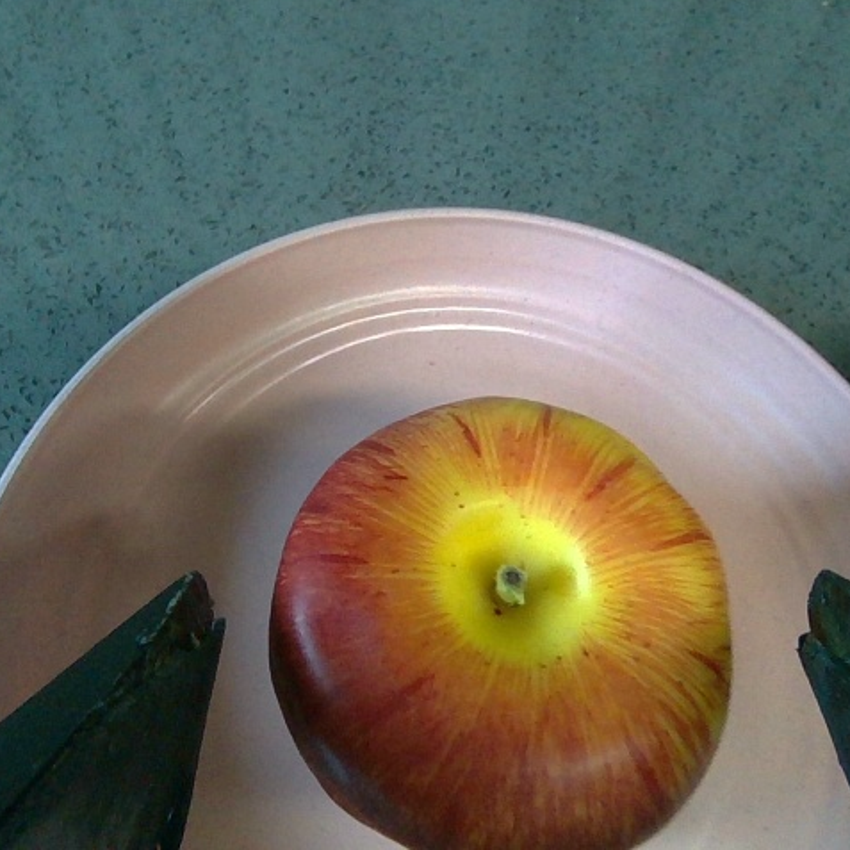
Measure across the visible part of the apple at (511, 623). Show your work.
Real size ≈ 6.0 cm
Edges: (269, 623), (727, 623)
Size in the image = 727 - 269 = 458 px
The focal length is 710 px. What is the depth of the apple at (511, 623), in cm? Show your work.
Depth = focal length × real size / size in the image = 710 × 6.0 / 458 = 9.3 cm
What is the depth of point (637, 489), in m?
0.10
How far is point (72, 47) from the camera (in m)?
0.23
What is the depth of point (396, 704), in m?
0.08
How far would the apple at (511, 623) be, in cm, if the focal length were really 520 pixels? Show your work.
Depth = focal length × real size / size in the image = 520 × 6.0 / 458 = 6.8 cm
